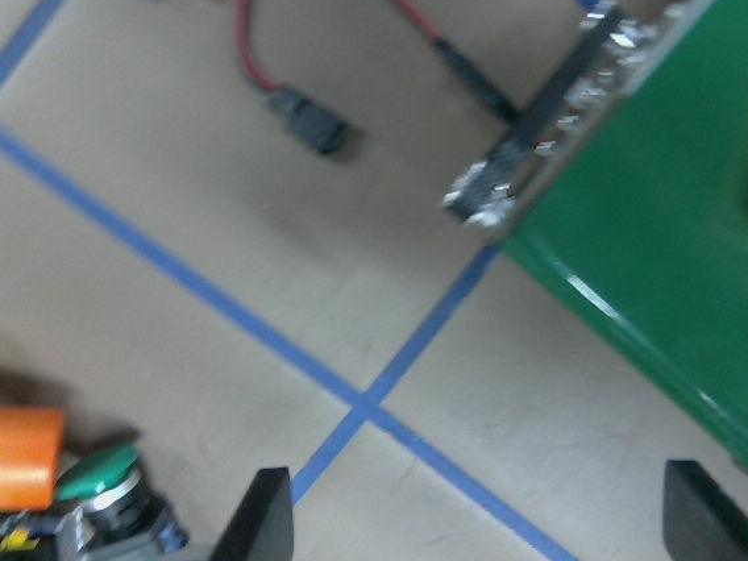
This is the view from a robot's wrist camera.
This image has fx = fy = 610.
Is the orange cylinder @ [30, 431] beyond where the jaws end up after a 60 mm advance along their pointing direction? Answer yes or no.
Yes.
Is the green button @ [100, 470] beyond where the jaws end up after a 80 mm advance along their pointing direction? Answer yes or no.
Yes.
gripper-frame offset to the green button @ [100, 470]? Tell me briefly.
You'd move 166 mm left, 56 mm down and 119 mm forward.
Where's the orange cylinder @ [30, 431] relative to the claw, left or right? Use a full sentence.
Relative to my fingers, the orange cylinder @ [30, 431] is on my left.
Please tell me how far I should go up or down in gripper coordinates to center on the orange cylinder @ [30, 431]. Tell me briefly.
You'd move 33 mm down.
